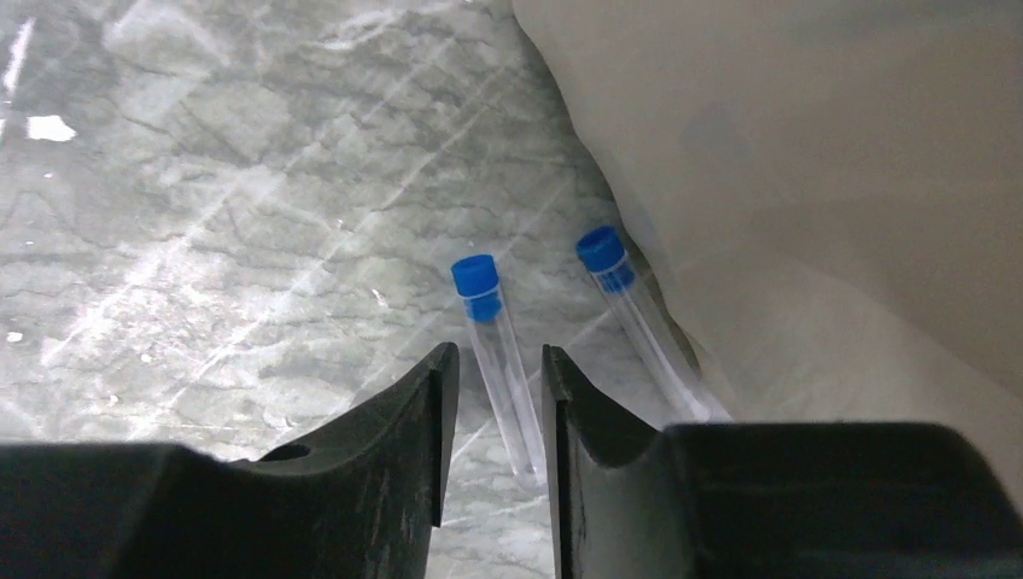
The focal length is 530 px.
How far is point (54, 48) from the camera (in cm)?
11.7
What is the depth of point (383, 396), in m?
0.102
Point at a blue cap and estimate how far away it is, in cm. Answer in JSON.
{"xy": [474, 270], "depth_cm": 14.9}
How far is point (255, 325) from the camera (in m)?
0.146
